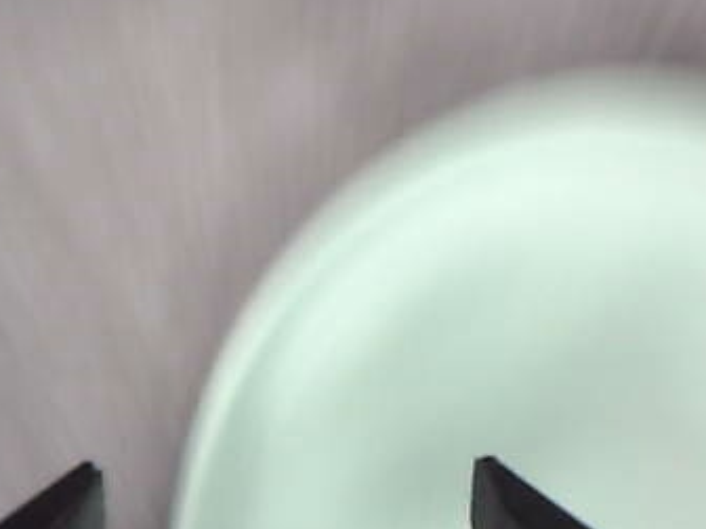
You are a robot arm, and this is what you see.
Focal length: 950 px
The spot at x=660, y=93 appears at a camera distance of 246 mm.
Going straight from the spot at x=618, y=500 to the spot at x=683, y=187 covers 78 mm.
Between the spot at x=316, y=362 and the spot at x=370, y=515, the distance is 40 mm.
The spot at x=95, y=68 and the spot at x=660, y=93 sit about 140 mm from each other.
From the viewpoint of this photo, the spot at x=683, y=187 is 231 mm away.
